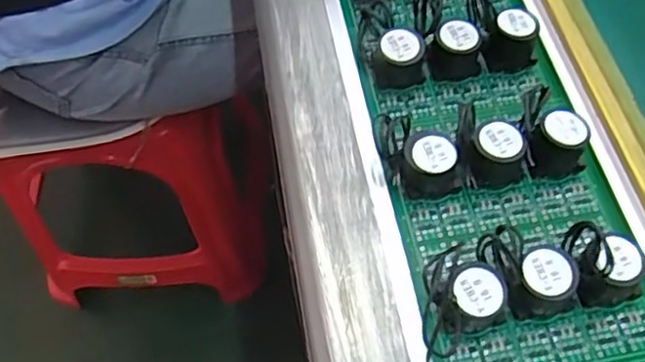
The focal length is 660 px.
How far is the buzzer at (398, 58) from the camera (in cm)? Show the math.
Endpoints: (398, 28), (398, 89)
True span ≈ 3.3 cm
Apparent span = 89 - 28 = 61 px
Depth = focal length · true span / apparent span = 660 · 3.3 / 61 = 35.7 cm
